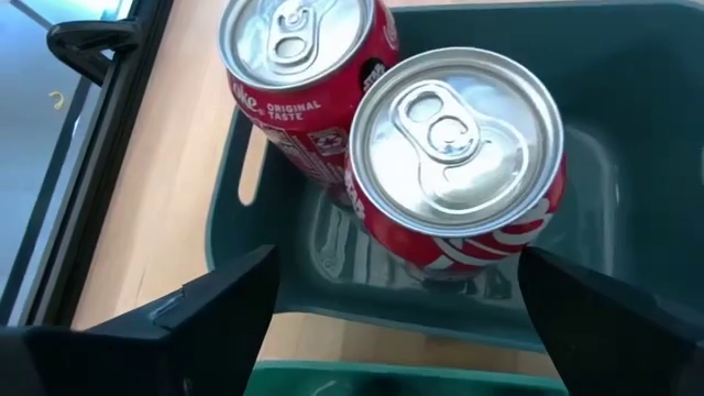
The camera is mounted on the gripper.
(1) Which is the more faraway one, the red can at column 457, row 155 or the dark tray at column 638, row 66?
(A) the dark tray
(B) the red can
Solution: A
(2) How far from the camera would you say the surface at column 278, row 121 is?
(A) 124 mm
(B) 223 mm
Solution: A
(3) Estimate the distance from the camera to the surface at column 650, row 312.
(A) 28 mm
(B) 96 mm
(C) 64 mm
(D) 43 mm
Solution: C
(4) Is the distance from the camera to the surface at column 9, row 134 greater than the distance to the surface at column 377, row 168?
(A) Yes
(B) No
Solution: A
